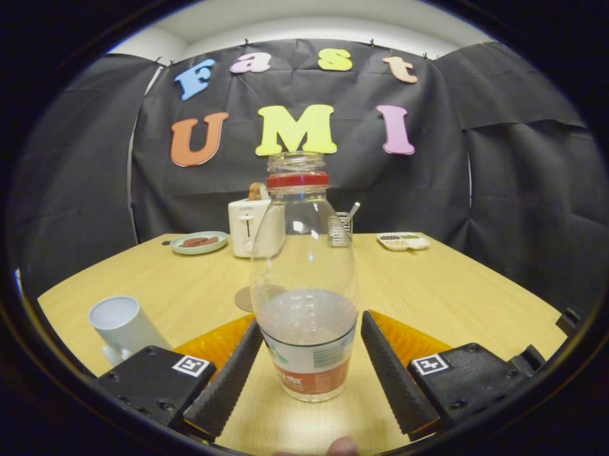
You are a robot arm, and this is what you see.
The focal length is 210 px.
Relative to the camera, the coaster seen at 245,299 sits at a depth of 329 millimeters.
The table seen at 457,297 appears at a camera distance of 279 millimeters.
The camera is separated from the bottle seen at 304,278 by 99 millimeters.
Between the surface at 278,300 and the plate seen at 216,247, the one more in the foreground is the surface at 278,300.
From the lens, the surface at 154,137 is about 835 millimeters away.
